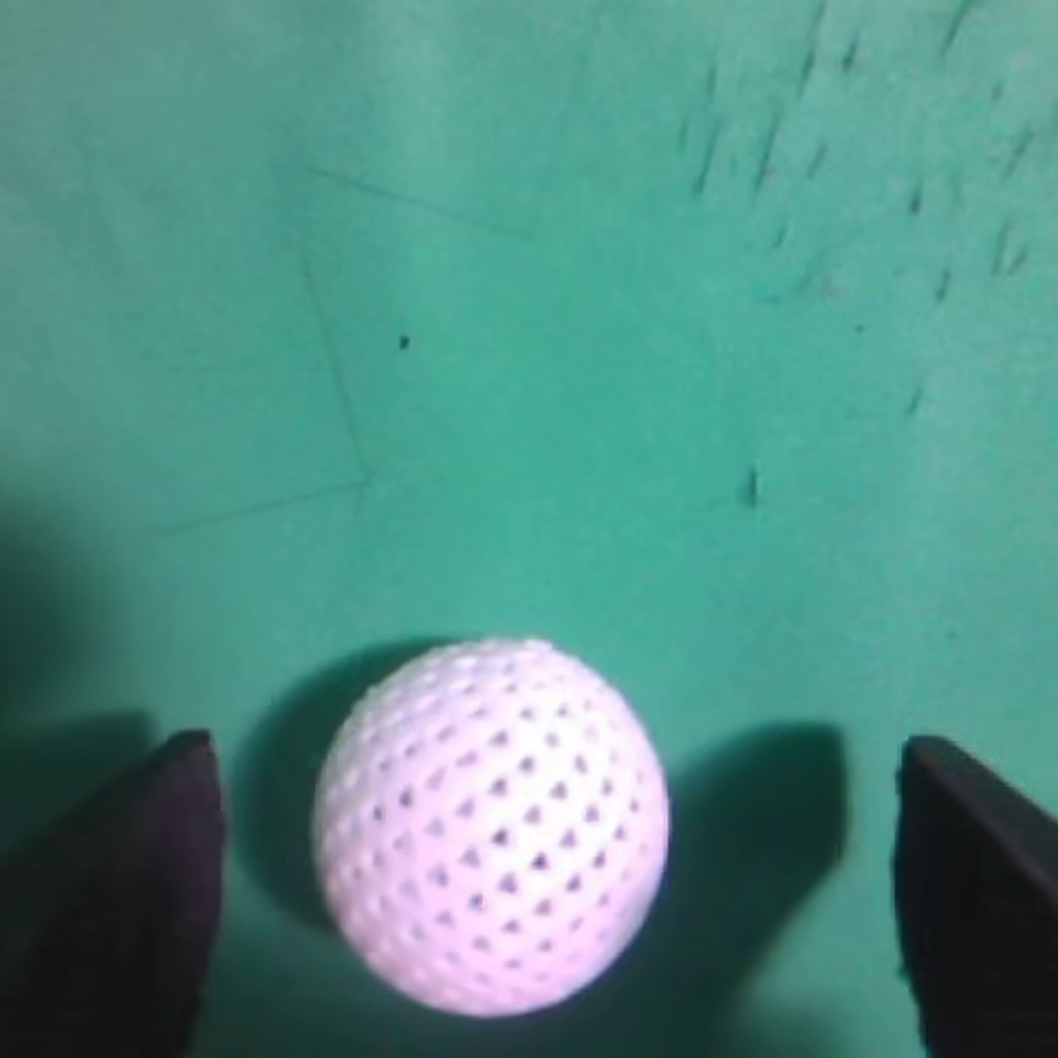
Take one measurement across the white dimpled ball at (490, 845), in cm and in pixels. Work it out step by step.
True size ~ 4.1 cm
Endpoints: (490, 640), (490, 1017)
Size in the image = 1017 - 640 = 377 px
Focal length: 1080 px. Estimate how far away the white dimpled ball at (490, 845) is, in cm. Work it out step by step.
Distance = focal length * true size / size in the image = 1080 * 4.1 / 377 = 11.7 cm
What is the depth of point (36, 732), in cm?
15.6
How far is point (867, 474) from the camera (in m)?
0.134
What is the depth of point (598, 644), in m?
0.143
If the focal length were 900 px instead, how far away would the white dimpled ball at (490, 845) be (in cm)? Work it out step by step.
Distance = focal length * true size / size in the image = 900 * 4.1 / 377 = 9.8 cm
